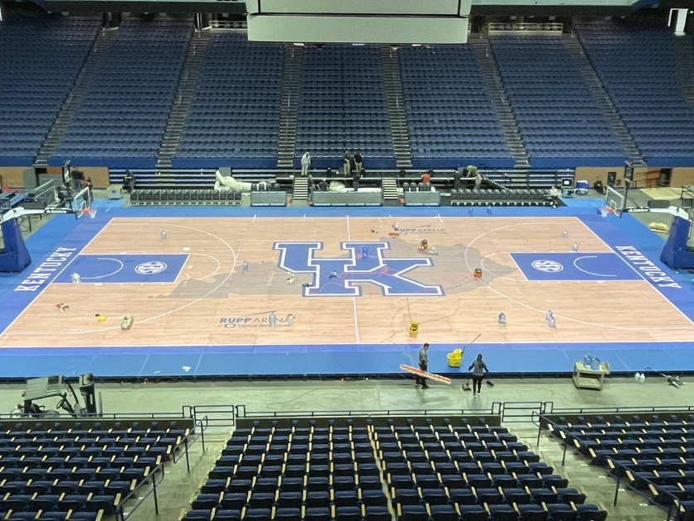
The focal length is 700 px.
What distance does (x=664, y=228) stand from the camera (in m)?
34.1

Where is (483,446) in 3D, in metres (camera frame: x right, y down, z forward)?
(2.87, 3.90, 14.63)

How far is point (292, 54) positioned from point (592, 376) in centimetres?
3724

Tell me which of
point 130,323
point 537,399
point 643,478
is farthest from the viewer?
point 130,323

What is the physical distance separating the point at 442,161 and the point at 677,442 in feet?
96.3

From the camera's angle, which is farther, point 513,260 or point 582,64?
point 582,64

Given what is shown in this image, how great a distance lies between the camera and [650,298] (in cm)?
2590

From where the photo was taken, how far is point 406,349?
22.1 metres

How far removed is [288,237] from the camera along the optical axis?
3233 cm

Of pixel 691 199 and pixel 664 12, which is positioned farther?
pixel 664 12

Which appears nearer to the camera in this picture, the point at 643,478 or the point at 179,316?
the point at 643,478

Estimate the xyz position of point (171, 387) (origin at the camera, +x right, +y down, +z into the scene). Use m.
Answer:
(-5.07, 3.66, 20.06)

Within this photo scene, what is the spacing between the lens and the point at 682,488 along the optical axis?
12.2 m

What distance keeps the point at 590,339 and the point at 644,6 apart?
32606 millimetres

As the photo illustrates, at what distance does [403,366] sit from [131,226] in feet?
61.9

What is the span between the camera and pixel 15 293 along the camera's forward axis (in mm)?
25831

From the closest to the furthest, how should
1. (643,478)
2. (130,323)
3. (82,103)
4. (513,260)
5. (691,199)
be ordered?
(643,478) < (130,323) < (513,260) < (691,199) < (82,103)

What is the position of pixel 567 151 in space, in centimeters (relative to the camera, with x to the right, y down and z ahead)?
(1352, -667, 4277)

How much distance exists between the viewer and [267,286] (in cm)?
2669

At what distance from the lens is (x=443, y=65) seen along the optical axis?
4946cm

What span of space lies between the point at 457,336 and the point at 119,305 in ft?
39.5

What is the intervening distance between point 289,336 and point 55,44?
3657 centimetres

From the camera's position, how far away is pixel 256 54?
49.9 meters
